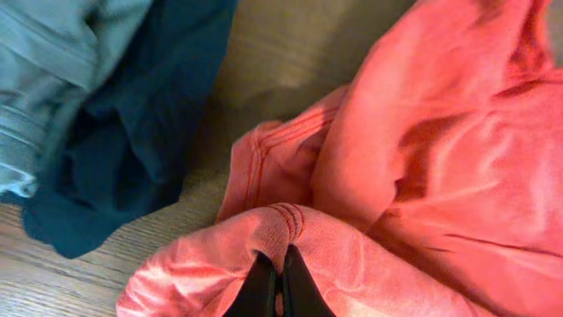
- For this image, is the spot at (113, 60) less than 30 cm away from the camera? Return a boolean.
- True
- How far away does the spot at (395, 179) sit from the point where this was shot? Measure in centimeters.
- 18.7 cm.
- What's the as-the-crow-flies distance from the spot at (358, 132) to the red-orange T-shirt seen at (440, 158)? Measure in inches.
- 2.3 in.
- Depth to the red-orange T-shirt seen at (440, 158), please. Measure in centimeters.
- 18.5 cm.
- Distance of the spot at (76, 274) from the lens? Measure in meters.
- 0.181 m.
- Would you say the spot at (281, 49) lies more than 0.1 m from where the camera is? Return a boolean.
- True
